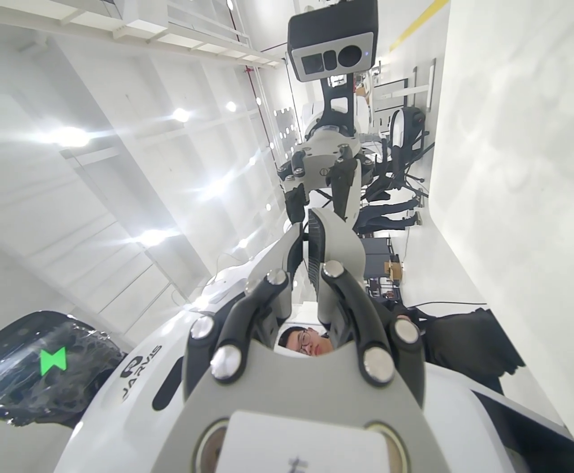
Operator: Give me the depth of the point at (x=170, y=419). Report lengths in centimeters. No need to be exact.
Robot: roughly 29 centimeters
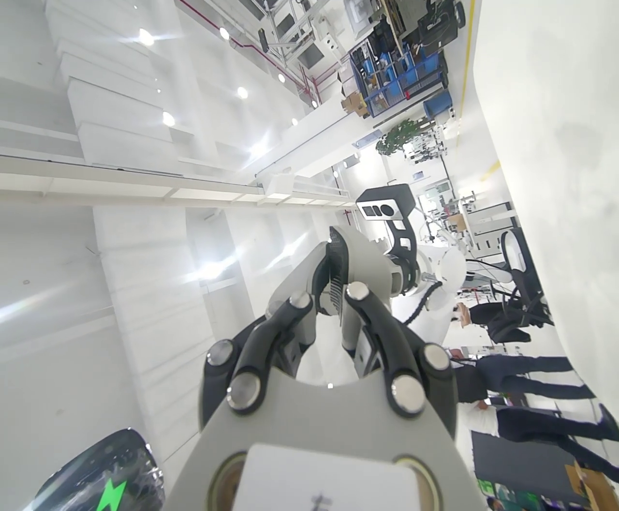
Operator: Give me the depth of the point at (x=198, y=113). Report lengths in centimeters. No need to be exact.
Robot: roughly 425 centimeters
